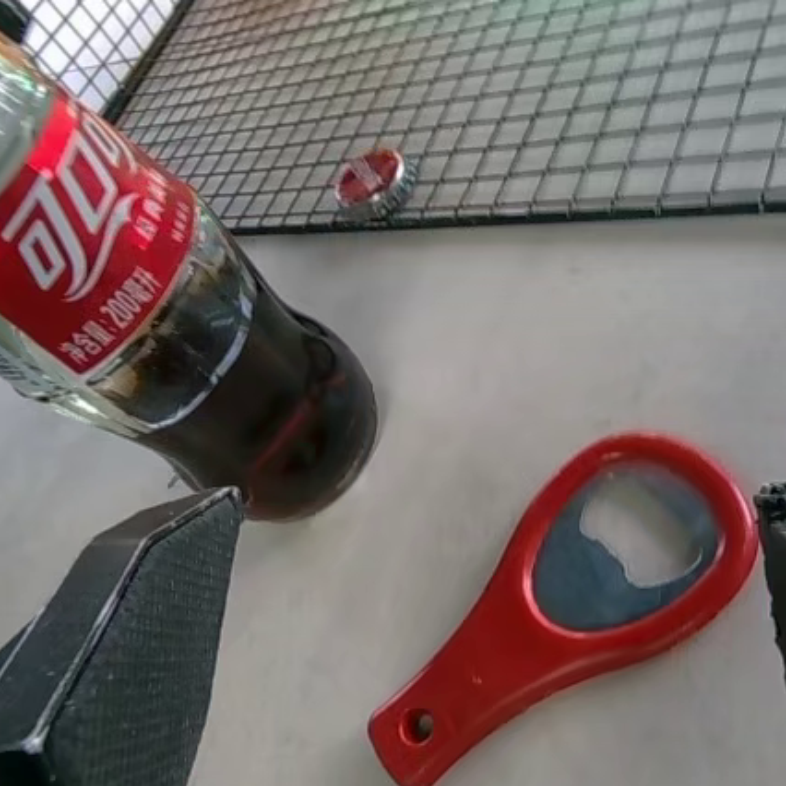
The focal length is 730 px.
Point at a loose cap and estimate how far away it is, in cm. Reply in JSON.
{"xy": [373, 179], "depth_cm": 23.9}
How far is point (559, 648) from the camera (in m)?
0.143
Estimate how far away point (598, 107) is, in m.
0.212
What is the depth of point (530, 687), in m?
0.143
